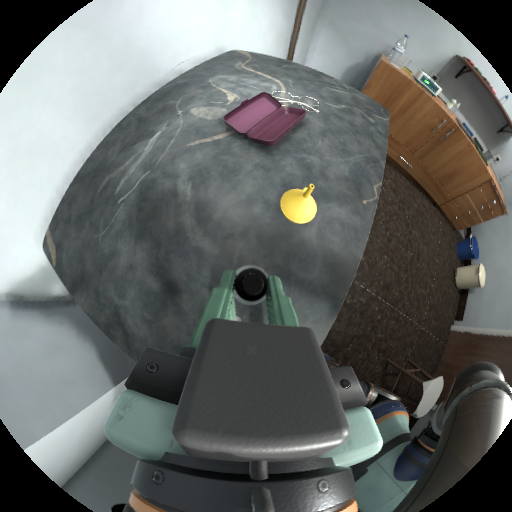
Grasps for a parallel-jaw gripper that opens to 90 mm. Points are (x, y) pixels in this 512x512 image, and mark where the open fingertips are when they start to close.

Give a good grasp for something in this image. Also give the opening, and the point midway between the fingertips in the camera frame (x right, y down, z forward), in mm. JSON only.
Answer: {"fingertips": [[264, 117], [298, 133]], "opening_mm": 86, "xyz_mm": [55, -284, 322]}

